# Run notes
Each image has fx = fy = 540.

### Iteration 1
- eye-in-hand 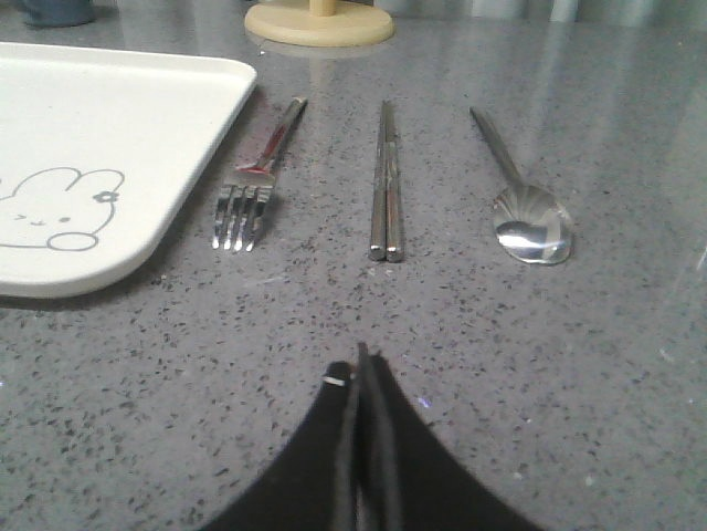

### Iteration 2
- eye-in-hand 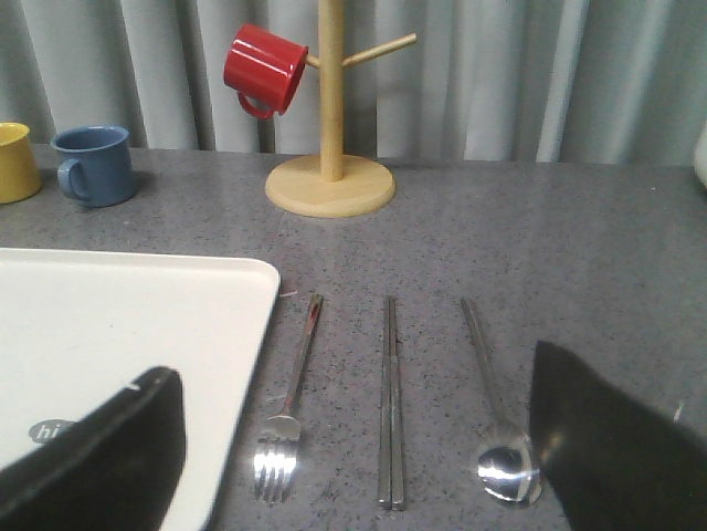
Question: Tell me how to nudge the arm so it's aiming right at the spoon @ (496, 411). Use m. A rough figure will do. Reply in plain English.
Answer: It needs 0.09 meters to the right and 0.15 meters down.

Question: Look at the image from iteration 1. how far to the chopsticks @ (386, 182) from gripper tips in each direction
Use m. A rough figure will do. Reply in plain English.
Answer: To get to the chopsticks @ (386, 182): 0.02 meters to the right, 0.00 meters up and 0.18 meters forward.

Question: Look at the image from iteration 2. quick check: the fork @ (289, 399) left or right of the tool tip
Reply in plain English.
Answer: Left.

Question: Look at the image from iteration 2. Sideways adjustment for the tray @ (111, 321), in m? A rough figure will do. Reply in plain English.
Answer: Approximately 0.19 meters to the left.

